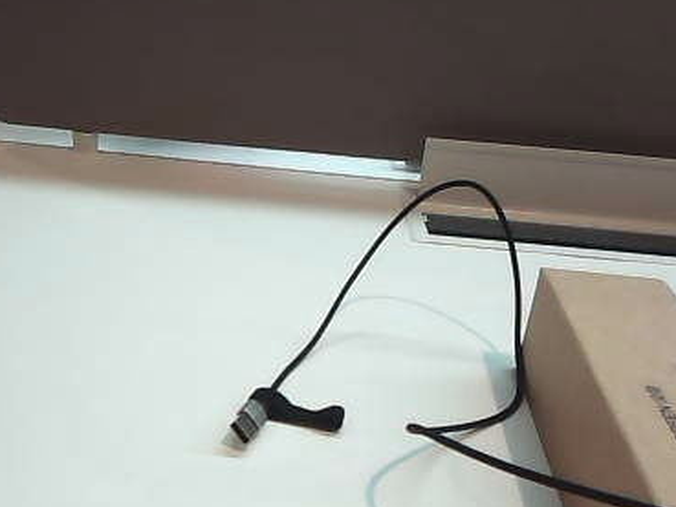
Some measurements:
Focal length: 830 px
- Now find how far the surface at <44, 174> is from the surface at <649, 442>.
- 570 millimetres
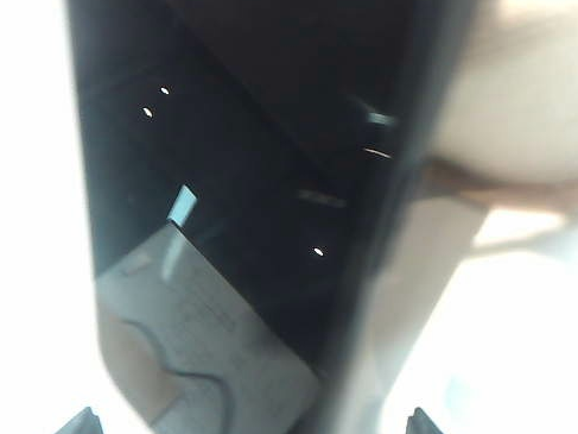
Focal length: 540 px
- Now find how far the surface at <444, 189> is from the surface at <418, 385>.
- 48 millimetres
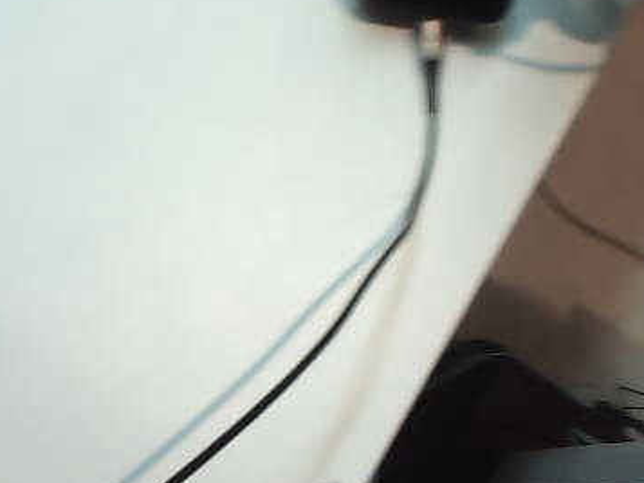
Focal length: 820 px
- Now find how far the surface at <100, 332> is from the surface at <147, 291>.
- 23 millimetres
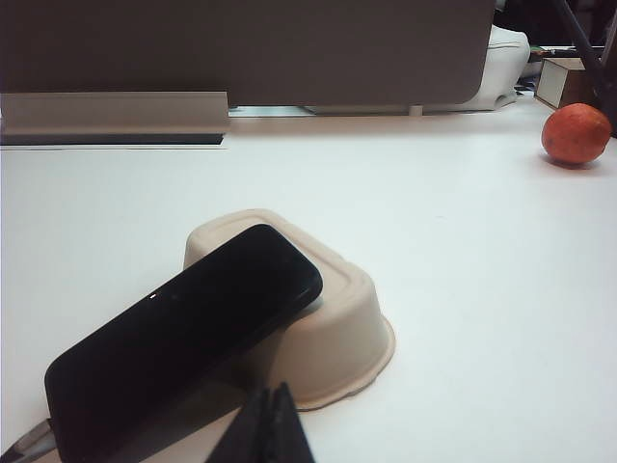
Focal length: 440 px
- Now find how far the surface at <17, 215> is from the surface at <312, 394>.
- 398 millimetres
